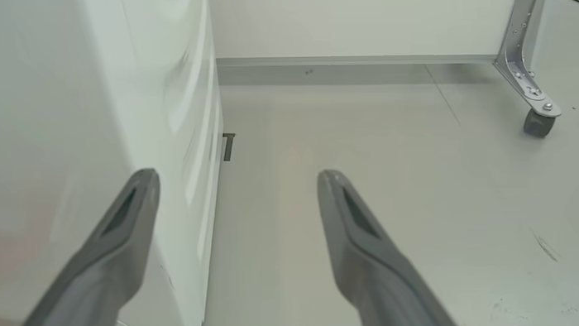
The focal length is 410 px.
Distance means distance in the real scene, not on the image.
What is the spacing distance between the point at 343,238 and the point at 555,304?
0.545m

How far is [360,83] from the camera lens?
34.89 inches

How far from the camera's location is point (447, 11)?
0.766 metres

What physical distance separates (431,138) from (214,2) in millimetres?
454

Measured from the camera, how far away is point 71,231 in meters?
0.268

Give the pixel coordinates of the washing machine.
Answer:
(66, 55)

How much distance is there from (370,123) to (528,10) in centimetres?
33.4

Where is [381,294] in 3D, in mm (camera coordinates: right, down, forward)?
(16, 23, 76)

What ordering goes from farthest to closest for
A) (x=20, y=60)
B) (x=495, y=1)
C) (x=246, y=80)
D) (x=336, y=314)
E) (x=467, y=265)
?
(x=246, y=80), (x=495, y=1), (x=467, y=265), (x=336, y=314), (x=20, y=60)

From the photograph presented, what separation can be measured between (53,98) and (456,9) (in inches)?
29.38

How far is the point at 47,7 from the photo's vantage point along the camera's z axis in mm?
165

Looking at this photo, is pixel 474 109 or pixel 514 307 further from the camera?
pixel 474 109

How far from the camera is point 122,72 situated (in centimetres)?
21.1

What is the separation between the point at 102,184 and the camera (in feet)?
0.791

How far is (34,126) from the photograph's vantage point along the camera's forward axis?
20.6 cm

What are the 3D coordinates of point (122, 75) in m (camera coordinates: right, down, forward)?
(-0.092, -0.048, 0.211)

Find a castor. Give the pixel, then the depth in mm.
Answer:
(537, 115), 739 mm

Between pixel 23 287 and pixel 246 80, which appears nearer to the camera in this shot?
pixel 23 287

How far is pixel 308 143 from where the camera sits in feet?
2.400
